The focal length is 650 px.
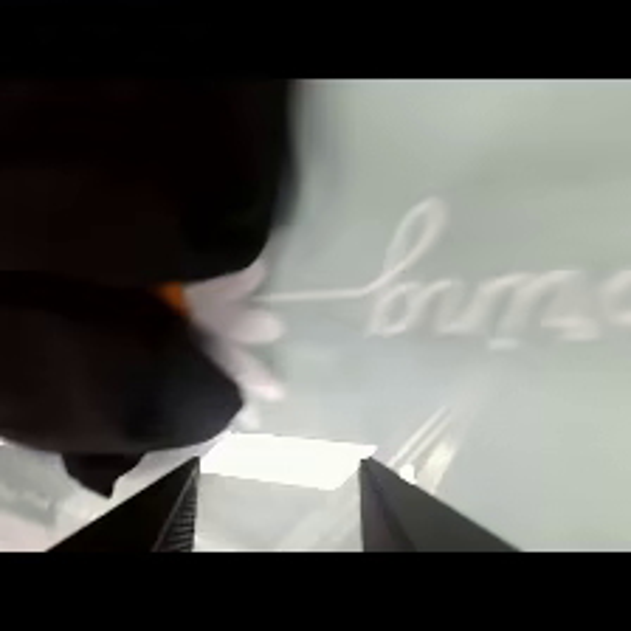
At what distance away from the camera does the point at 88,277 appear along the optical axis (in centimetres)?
23.4

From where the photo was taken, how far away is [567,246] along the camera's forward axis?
15.9 centimetres

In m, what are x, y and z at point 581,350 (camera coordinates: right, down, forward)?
(0.080, 0.000, 0.167)

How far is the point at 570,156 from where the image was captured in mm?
151

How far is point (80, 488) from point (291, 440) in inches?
6.80

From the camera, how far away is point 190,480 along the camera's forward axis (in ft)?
0.571

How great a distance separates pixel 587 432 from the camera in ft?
0.575

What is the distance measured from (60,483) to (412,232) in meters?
0.282

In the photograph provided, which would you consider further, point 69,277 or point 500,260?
point 69,277

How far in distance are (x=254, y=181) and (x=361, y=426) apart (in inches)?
3.54

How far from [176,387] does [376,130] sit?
0.126 m

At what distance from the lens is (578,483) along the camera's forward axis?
0.601ft

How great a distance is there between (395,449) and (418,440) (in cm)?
1.0

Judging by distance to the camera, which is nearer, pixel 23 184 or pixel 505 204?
pixel 505 204

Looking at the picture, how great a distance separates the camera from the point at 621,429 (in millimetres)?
170

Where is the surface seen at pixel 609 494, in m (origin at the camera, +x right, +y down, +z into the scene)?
(0.093, 0.040, 0.179)

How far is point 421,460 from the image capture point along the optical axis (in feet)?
0.701

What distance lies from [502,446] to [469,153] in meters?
0.086

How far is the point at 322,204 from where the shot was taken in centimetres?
19.5

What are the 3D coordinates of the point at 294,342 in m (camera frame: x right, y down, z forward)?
(0.007, -0.003, 0.225)

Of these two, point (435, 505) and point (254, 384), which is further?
point (254, 384)
